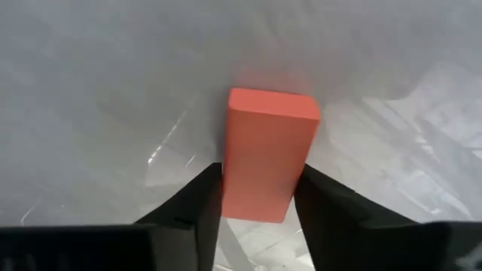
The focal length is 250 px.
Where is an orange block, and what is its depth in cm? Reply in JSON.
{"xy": [273, 117], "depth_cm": 7.7}
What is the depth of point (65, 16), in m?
0.075
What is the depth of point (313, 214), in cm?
8.3
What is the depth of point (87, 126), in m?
0.101
